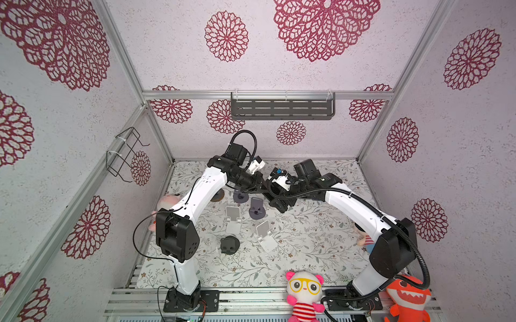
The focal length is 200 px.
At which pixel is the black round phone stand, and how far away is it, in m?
(230, 245), 0.848 m
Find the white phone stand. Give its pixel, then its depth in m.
(266, 237), 0.901 m
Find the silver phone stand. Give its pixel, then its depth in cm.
(233, 214), 91.4 cm
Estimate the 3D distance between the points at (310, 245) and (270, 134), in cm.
63.1
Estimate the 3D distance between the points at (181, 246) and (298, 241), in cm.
58.0
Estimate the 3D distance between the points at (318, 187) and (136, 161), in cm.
82.9
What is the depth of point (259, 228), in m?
0.826
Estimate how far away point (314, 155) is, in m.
1.272
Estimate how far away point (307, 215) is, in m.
1.000
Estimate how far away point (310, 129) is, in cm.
113.1
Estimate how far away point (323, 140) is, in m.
1.195
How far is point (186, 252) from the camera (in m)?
0.495
